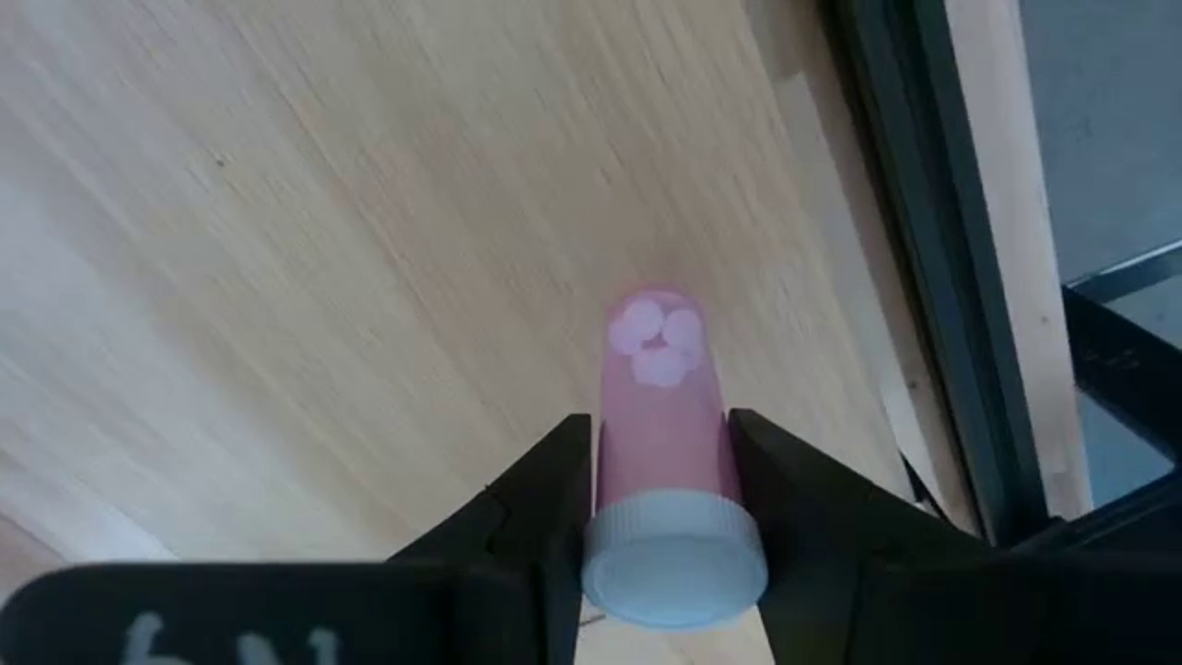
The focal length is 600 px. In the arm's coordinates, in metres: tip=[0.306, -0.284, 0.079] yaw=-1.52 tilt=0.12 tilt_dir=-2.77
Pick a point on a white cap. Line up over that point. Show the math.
White cap: pixel (675, 553)
Where the gripper would land: (652, 437)
Error right in the picture ~ -0.002 m
Error up in the picture ~ 0.007 m, ignoring height (the point only appears below the landing spot because of the viewpoint)
Picture right, in the arm's axes = (cos(yaw), sin(yaw)) = (cos(-1.52), sin(-1.52)) = (0.051, -0.999)
Picture up, in the arm's axes = (-sin(yaw), cos(yaw)) = (0.999, 0.051)
Move = error right * picture right + error up * picture up = -0.002 * (0.051, -0.999) + 0.007 * (0.999, 0.051) = (0.007, 0.002) m
New position = tip + move = (0.306, -0.284) + (0.007, 0.002) = (0.313, -0.282) m
Distance to move = sqrt(0.007**2 + 0.002**2) = 0.007 m
Lined up already (within 0.02 m)? 0.007 < 0.02, so yes
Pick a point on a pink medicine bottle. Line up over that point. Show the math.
Pink medicine bottle: pixel (658, 425)
Where the gripper would land: (652, 437)
Error right in the picture ~ 0.000 m
Error up in the picture ~ 0.011 m
Picture right, in the arm's axes = (cos(yaw), sin(yaw)) = (cos(-1.52), sin(-1.52)) = (0.051, -0.999)
Picture up, in the arm's axes = (-sin(yaw), cos(yaw)) = (0.999, 0.051)
Move = error right * picture right + error up * picture up = 0.000 * (0.051, -0.999) + 0.011 * (0.999, 0.051) = (0.011, 0.001) m
New position = tip + move = (0.306, -0.284) + (0.011, 0.001) = (0.317, -0.283) m
Distance to move = sqrt(0.011**2 + 0.001**2) = 0.011 m
Lined up already (within 0.02 m)? 0.011 < 0.02, so yes
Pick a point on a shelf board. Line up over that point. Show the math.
Shelf board: pixel (370, 278)
Where the gripper would land: (652, 437)
Error right in the picture ~ -0.058 m
Error up in the picture ~ 0.018 m
Picture right, in the arm's axes = (cos(yaw), sin(yaw)) = (cos(-1.52), sin(-1.52)) = (0.051, -0.999)
Picture up, in the arm's axes = (-sin(yaw), cos(yaw)) = (0.999, 0.051)
Move = error right * picture right + error up * picture up = -0.058 * (0.051, -0.999) + 0.018 * (0.999, 0.051) = (0.015, 0.059) m
New position = tip + move = (0.306, -0.284) + (0.015, 0.059) = (0.321, -0.225) m
Distance to move = sqrt(0.015**2 + 0.059**2) = 0.061 m
Lined up already (within 0.02 m)? 0.061 >= 0.02, so no
